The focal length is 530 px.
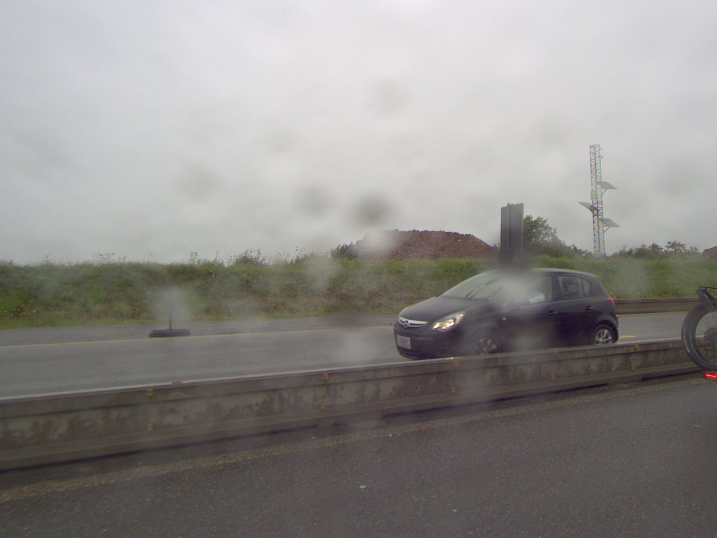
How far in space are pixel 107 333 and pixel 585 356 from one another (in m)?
9.21

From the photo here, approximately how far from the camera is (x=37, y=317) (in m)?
14.9

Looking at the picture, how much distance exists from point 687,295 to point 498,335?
3.32 meters

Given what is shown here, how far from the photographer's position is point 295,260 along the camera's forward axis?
2488cm

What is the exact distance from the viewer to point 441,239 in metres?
38.7

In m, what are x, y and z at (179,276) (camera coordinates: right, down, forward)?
(-6.64, 0.27, 20.25)

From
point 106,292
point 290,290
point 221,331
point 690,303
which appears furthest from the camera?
point 290,290

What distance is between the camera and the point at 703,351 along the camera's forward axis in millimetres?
4790

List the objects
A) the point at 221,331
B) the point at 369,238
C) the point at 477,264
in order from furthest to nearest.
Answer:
the point at 369,238, the point at 477,264, the point at 221,331

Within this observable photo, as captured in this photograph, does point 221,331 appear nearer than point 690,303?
No

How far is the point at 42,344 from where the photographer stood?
9495 mm

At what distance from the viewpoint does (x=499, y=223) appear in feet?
60.1

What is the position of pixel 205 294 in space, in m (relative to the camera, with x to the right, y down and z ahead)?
(-5.54, 0.89, 19.64)

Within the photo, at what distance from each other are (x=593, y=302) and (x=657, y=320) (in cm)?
61

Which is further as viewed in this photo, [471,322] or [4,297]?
[4,297]

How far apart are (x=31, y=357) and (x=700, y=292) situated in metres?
8.93

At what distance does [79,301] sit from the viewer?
17.6 m

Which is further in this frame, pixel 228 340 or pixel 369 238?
pixel 369 238

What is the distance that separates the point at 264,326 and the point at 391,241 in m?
25.4

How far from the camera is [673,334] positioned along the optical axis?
4.91 m

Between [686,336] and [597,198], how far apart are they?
146ft

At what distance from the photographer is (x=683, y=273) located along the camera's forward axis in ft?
16.1

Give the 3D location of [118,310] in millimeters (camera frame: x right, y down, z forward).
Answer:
(-7620, 1271, 17421)
